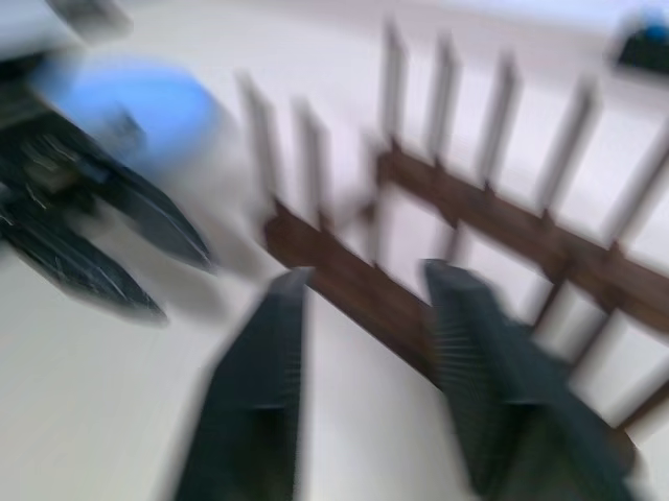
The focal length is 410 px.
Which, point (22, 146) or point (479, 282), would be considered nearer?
point (479, 282)

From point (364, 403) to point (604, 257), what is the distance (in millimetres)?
122

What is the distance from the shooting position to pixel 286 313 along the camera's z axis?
0.257 ft

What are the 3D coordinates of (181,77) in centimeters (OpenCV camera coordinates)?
(-14.8, -17.4, 41.2)

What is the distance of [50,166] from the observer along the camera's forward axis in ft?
0.566

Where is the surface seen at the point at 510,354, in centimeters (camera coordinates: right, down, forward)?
(2.9, 1.7, 6.5)

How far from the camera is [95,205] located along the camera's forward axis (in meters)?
0.193

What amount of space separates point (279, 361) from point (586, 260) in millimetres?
137

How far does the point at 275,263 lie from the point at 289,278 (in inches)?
6.95

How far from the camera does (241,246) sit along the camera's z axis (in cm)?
27.6

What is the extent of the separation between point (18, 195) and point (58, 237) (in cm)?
2.4

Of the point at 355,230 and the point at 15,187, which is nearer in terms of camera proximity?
the point at 15,187

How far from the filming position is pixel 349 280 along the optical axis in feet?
0.730

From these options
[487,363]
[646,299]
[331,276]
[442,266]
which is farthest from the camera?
[331,276]

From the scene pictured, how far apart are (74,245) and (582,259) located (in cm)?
19.9

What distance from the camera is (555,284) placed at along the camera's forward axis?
0.164 meters

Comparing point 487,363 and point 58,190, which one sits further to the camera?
point 58,190

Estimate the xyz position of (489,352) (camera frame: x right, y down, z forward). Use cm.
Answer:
(2.6, 1.7, 6.6)

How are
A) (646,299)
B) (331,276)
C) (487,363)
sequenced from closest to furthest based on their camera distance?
(487,363) < (646,299) < (331,276)

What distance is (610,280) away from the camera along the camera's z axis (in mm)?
147

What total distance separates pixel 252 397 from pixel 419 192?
7.01 inches

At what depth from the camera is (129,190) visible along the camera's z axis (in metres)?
0.196

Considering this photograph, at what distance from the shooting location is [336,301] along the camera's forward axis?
222 mm
